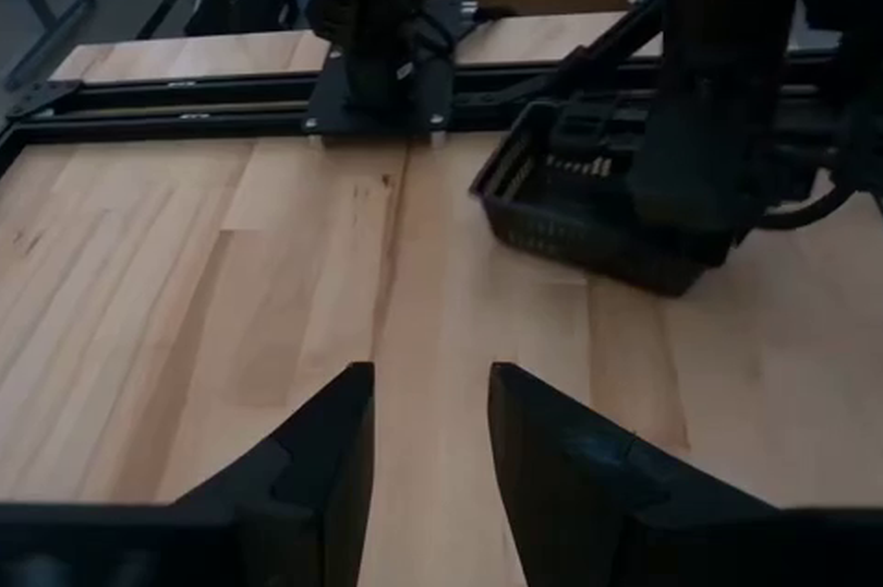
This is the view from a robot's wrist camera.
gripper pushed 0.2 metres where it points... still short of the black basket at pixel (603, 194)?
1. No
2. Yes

2. Yes

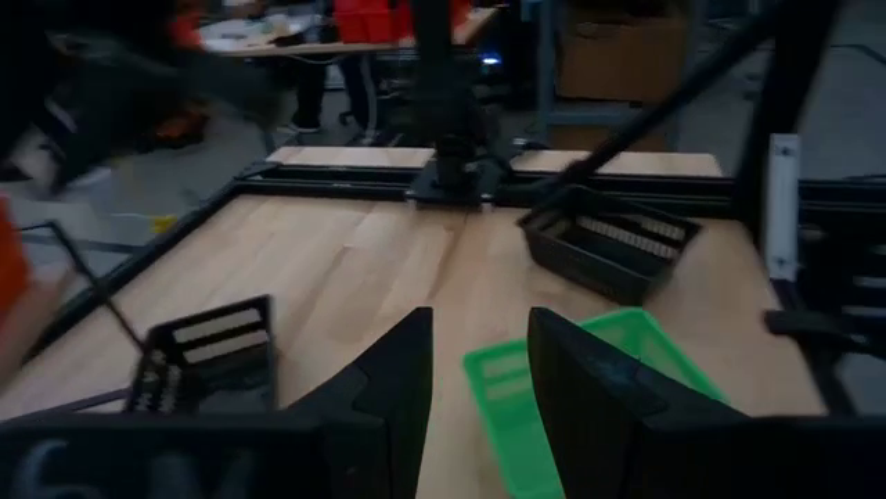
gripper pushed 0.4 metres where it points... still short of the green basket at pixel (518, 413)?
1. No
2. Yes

1. No

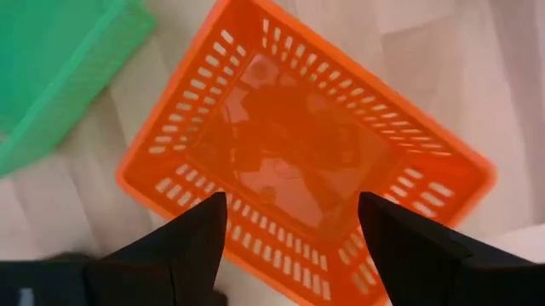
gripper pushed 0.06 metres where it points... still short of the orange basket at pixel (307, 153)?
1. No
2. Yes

2. Yes

